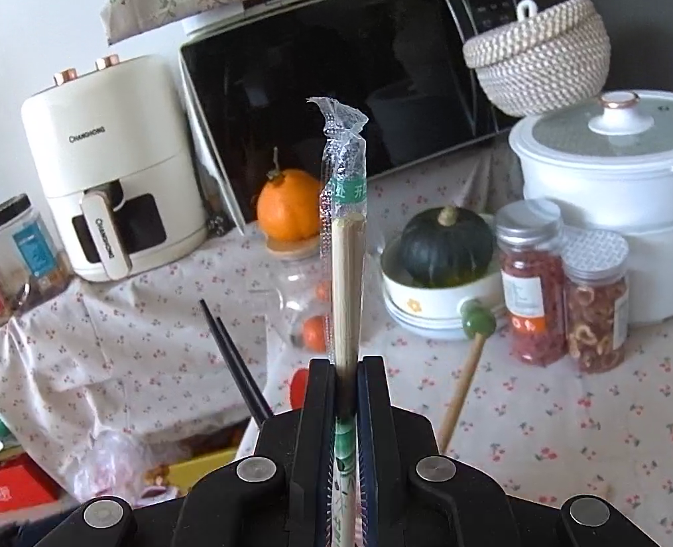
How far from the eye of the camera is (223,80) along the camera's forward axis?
1.763 ft

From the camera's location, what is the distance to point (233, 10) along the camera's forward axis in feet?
1.64

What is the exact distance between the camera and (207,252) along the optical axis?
678 mm

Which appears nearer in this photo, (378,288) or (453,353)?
(453,353)

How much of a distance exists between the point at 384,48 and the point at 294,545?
60.6 centimetres

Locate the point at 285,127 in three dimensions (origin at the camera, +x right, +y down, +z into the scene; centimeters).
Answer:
(-6.4, -17.9, 58.4)

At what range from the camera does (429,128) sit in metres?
0.64

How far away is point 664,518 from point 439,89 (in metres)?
0.57

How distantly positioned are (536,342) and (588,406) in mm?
80

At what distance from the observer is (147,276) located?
26.08 inches

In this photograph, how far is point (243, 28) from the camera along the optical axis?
51.5cm

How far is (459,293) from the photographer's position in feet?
1.49

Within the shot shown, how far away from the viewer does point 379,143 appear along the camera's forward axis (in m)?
0.63

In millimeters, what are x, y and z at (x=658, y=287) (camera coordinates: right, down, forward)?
(295, 18, 382)

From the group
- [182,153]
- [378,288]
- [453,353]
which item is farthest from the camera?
[182,153]

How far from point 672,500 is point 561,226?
24.1 cm

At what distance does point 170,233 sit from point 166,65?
0.25 m

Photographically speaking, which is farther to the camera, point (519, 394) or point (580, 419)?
point (519, 394)

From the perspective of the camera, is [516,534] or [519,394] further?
[519,394]

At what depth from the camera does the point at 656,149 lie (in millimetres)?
347

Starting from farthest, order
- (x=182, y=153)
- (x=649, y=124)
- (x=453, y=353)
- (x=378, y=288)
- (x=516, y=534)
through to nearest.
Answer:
(x=182, y=153), (x=378, y=288), (x=453, y=353), (x=649, y=124), (x=516, y=534)

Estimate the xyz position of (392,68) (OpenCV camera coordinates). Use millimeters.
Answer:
(71, -262, 589)

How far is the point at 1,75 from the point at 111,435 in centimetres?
67.9
